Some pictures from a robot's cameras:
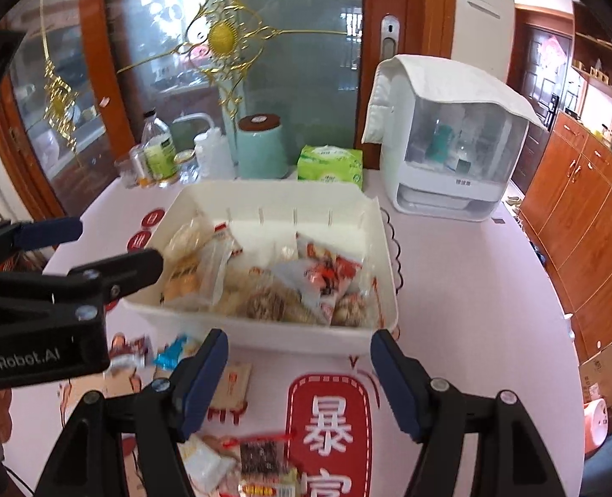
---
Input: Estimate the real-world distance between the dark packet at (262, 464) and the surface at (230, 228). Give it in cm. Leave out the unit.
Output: 36.3
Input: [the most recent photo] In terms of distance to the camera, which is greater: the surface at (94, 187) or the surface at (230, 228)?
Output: surface at (94, 187)
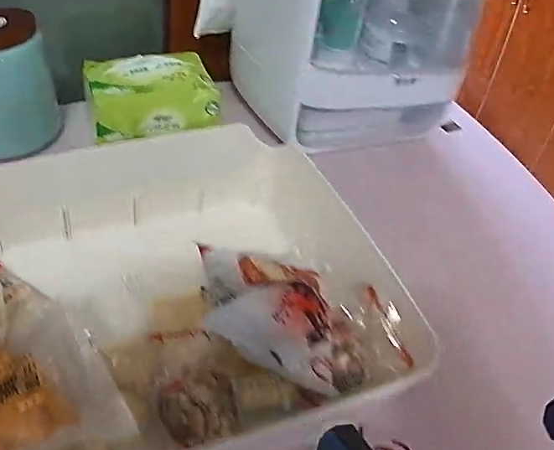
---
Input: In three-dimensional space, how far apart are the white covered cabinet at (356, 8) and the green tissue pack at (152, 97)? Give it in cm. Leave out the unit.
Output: 21.7
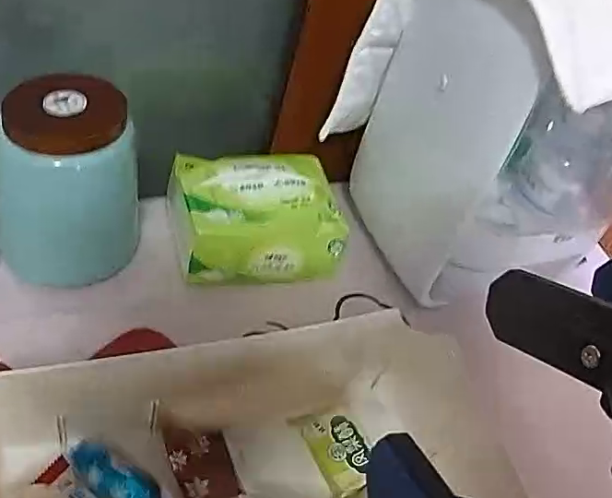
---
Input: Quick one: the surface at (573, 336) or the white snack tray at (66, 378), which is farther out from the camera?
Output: white snack tray at (66, 378)
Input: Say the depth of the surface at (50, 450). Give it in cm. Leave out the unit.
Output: 30.6
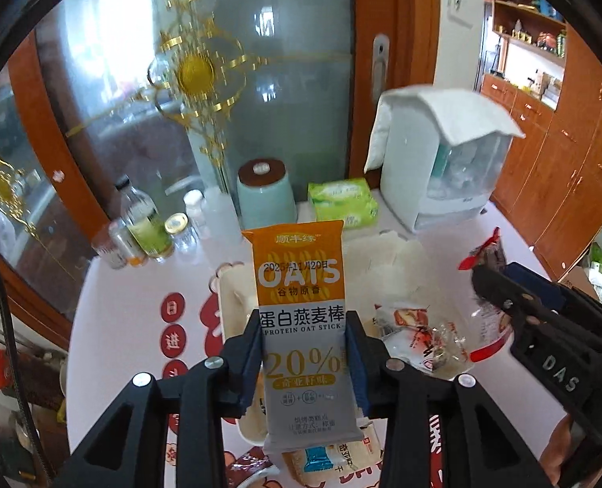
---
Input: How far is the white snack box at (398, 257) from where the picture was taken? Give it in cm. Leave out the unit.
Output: 41.5
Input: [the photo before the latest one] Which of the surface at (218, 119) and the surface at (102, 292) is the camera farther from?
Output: surface at (218, 119)
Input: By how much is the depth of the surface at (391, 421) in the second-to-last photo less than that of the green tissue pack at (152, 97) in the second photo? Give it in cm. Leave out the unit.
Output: 7.6
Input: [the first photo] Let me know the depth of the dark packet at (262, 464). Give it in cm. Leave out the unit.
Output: 18.1
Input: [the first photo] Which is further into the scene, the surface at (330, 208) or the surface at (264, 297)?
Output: surface at (330, 208)
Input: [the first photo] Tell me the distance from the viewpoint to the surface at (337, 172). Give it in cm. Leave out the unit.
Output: 47.4
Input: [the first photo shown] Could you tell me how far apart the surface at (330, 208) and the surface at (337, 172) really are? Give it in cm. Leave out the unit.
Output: 10.3
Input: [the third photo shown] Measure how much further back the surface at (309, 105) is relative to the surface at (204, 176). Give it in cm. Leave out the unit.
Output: 8.8
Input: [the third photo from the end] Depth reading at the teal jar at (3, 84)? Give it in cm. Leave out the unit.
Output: 40.1
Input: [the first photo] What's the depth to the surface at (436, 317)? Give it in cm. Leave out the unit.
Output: 31.9
